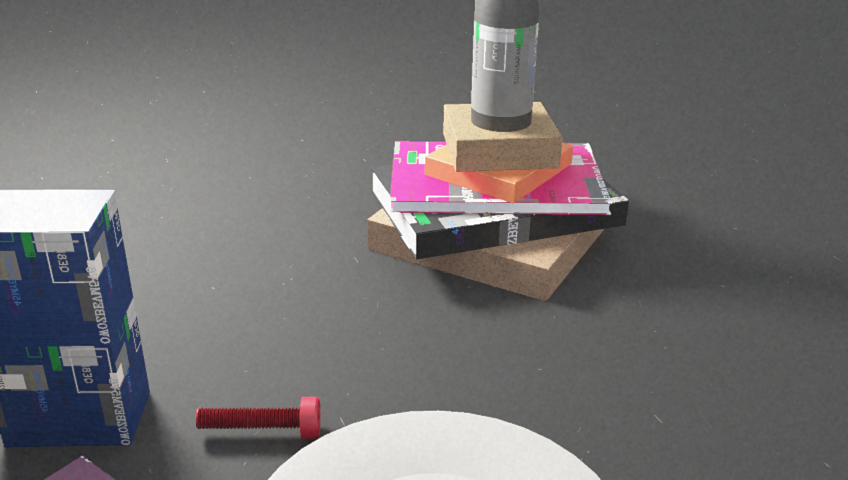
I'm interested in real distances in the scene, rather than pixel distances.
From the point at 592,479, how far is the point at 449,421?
0.112m

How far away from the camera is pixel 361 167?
1.083 metres

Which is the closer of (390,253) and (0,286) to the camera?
(0,286)

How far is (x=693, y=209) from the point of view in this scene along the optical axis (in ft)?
3.260

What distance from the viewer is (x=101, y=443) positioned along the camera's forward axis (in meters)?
0.654

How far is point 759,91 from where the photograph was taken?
4.361 ft

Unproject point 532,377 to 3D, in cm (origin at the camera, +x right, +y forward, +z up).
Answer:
(8.8, 73.0, -11.1)

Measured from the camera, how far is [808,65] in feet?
4.717

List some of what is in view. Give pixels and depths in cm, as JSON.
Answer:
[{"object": "box", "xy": [67, 322], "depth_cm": 60.2}]

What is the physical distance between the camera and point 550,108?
126.1cm

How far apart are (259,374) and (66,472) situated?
176 millimetres

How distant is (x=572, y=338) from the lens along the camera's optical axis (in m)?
0.778

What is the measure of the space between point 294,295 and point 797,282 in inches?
18.83

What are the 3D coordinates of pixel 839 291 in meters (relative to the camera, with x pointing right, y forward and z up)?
(0.391, 0.848, -0.049)

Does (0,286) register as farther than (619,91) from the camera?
No

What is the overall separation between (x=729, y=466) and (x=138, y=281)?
54.5 centimetres

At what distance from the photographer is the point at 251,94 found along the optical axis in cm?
129.9

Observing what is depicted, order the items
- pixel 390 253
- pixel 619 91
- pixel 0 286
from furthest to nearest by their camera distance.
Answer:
pixel 619 91
pixel 390 253
pixel 0 286
